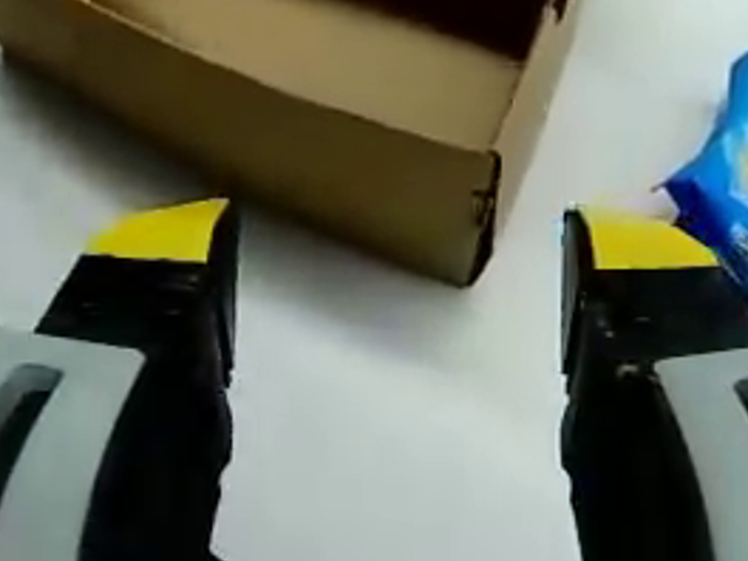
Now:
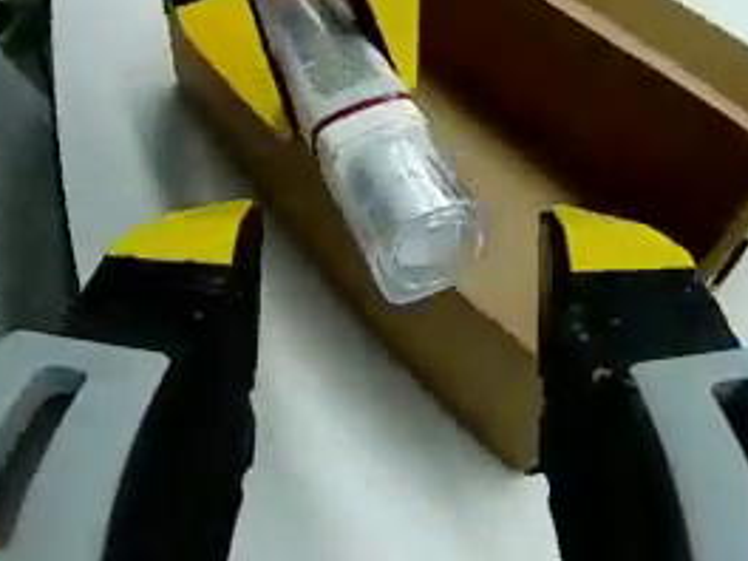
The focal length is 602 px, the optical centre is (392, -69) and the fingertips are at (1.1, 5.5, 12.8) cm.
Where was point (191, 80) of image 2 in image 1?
[14, 41]
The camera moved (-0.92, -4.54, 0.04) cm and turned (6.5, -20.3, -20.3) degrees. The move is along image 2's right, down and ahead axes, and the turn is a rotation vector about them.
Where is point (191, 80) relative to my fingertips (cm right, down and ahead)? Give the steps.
Same point in image 1: (14, 41)
Lens distortion: too large to triangulate
Depth by eye ≈ 32.4 cm
Right of the camera ≈ -11.6 cm
Down from the camera ≈ 8.6 cm
Offset = (right, down, depth) - fingertips = (-11.6, 8.6, 32.4) - (1.1, 5.5, 12.8) = (-12.7, 3.1, 19.6) cm
Between the fingers? no
